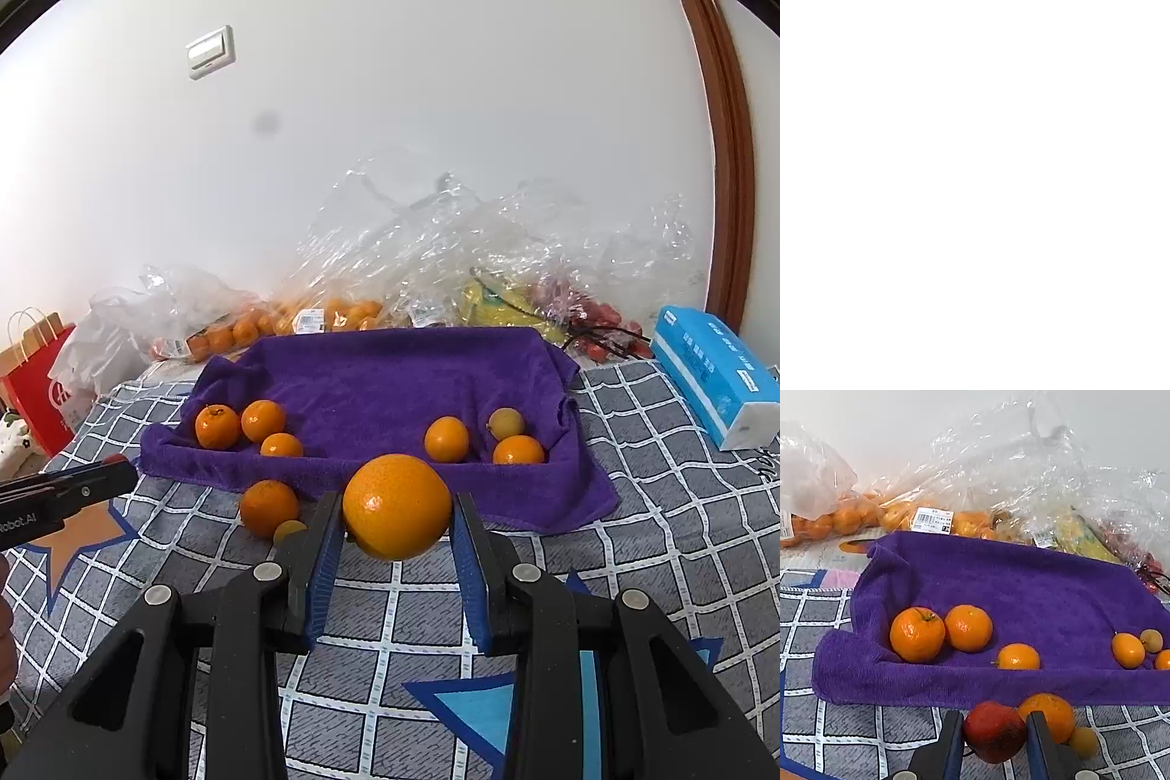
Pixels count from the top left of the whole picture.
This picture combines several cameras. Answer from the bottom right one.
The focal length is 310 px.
The camera depth at the small yellowish fruit @ (1083, 743) is nineteen centimetres.
Comparing the purple towel @ (1015, 589) with the dark red apple @ (994, 731), the object at greater depth is the purple towel.
The camera depth at the point at (1141, 520) is forty-three centimetres.
